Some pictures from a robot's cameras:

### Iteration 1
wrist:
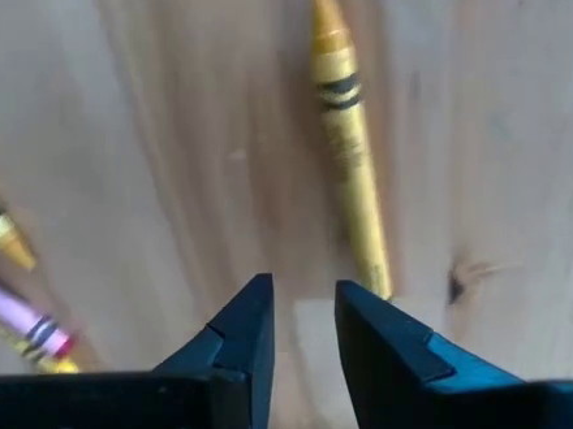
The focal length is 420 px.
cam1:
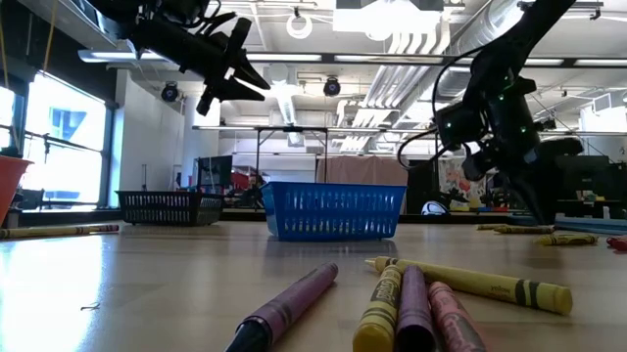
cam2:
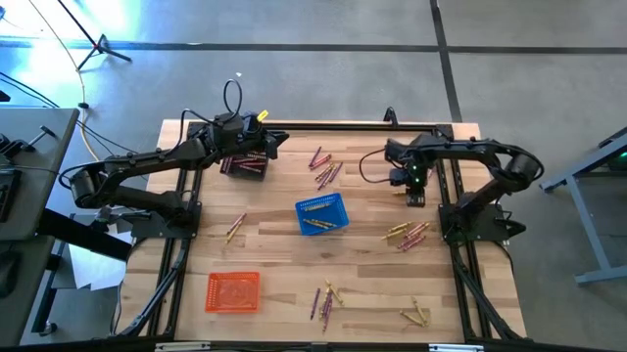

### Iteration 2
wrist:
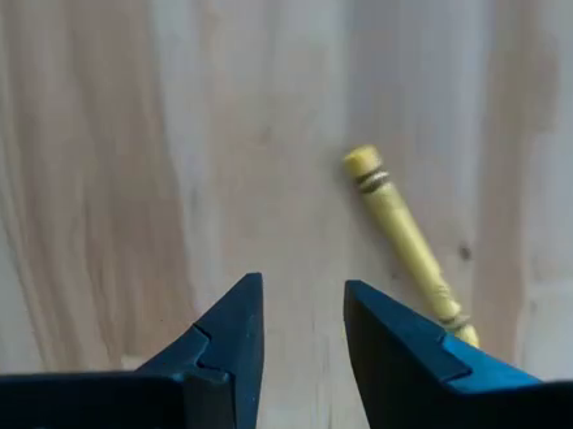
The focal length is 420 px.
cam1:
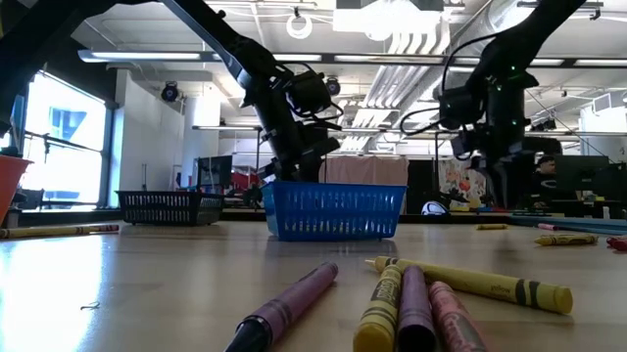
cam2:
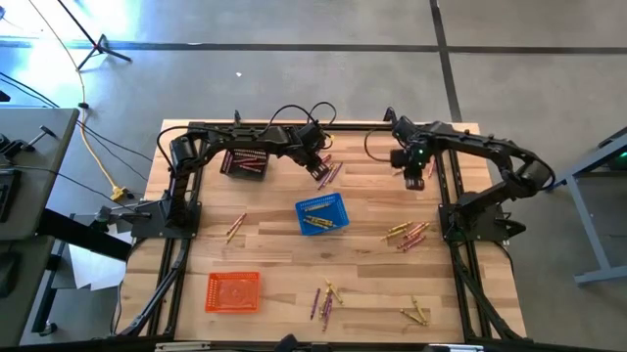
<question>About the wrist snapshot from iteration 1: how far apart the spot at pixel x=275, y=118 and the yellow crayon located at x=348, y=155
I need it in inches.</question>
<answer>0.8 in</answer>
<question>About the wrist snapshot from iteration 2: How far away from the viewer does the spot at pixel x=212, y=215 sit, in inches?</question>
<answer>5.8 in</answer>
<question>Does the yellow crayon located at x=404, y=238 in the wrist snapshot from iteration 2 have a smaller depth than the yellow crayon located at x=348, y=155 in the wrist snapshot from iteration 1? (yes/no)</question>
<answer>no</answer>
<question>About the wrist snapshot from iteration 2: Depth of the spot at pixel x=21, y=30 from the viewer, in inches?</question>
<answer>5.2 in</answer>
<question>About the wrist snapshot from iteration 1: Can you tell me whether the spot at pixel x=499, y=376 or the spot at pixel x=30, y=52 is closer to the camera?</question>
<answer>the spot at pixel x=499, y=376</answer>
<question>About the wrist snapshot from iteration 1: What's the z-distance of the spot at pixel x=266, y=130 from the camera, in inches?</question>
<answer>4.1 in</answer>
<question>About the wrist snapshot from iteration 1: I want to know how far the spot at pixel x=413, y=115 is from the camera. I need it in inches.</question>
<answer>3.9 in</answer>
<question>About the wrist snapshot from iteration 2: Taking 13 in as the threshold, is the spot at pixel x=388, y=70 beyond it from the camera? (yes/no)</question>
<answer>no</answer>
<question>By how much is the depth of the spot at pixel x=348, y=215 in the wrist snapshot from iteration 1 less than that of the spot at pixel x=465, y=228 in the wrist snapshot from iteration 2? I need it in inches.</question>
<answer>1.5 in</answer>
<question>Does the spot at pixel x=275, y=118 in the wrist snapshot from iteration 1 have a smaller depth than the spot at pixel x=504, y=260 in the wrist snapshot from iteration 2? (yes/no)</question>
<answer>yes</answer>
